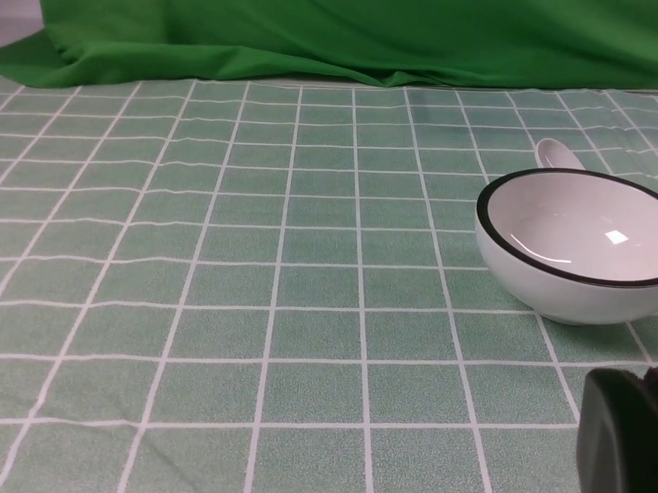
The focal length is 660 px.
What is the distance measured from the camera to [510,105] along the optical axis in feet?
1.915

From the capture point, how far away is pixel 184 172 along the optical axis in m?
0.475

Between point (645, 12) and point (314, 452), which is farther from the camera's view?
point (645, 12)

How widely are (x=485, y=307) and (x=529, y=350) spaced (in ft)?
0.119

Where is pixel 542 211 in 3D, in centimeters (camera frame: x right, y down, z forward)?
(12.2, -2.0, 36.9)

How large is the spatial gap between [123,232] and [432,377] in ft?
0.699

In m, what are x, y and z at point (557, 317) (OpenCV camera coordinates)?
(0.113, 0.035, 0.317)

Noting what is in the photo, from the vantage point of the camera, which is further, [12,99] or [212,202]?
[12,99]

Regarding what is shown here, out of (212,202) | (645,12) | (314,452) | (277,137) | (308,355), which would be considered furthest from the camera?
(645,12)

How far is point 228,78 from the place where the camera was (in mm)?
613

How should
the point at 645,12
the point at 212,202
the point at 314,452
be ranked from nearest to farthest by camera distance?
the point at 314,452, the point at 212,202, the point at 645,12

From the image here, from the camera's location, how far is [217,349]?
329mm

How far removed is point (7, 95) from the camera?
0.574 m

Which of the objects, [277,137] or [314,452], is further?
[277,137]

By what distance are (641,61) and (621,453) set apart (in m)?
0.609

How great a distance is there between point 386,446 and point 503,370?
7.5 cm

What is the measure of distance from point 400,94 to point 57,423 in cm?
41.8

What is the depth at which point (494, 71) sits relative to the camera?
0.615 meters

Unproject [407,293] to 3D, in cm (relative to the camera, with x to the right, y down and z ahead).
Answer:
(4.4, 2.6, 36.6)

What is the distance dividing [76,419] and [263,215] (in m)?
0.178

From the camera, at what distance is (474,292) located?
0.367m

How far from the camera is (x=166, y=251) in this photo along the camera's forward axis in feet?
1.298

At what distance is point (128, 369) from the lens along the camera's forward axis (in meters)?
0.318
